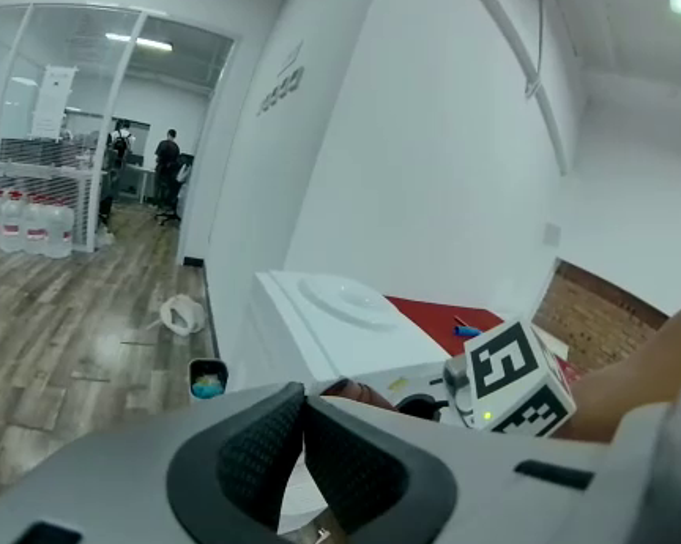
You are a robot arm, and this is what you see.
which one closer to camera, the small bin located at 207,379 or the white bag located at 182,314?
small bin
Determine the additional camera distance of the point at 495,286 over the point at 144,398. Use cm. Just the number.
77.4
So how far away from us is the point at 483,327 in this picture in cm? Just the number.
105.7
Of the point at 109,316 and the point at 284,119, which is a longer way from the camera?
point at 109,316
